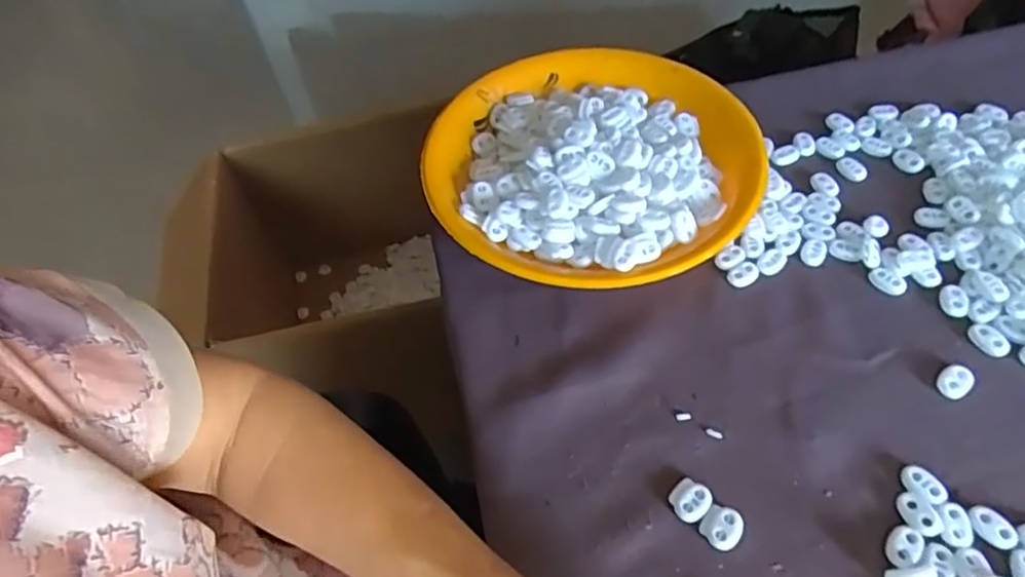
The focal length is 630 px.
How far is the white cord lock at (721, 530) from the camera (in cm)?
33.7
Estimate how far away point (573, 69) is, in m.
0.443
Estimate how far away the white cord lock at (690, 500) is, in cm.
34.7
